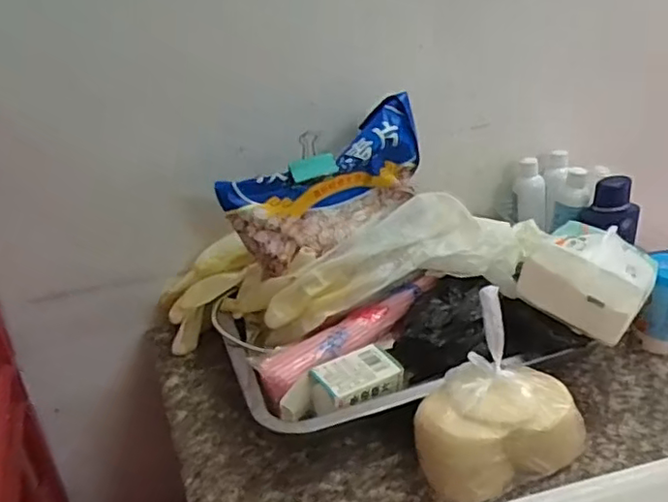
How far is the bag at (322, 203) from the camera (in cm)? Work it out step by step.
Edge pixels: (232, 229), (417, 136)
Real size ≈ 19.2 cm
Size in pixels = √((417 − 232)² + (229 − 136)²) = 207 px
Focal length ≈ 620 px
Distance = focal length × real size ÷ size in pixels = 620 × 19.2 ÷ 207 = 57.5 cm
